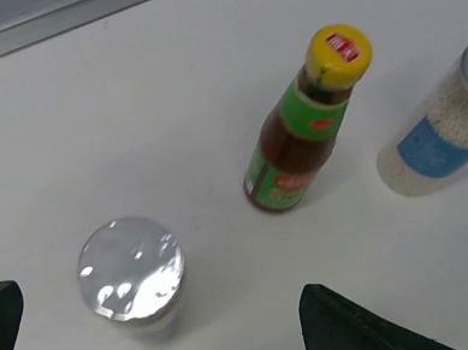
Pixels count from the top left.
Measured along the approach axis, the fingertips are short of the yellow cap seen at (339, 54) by 14.6 centimetres.
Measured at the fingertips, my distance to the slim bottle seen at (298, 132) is 18.8 centimetres.
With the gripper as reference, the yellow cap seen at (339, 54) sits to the right.
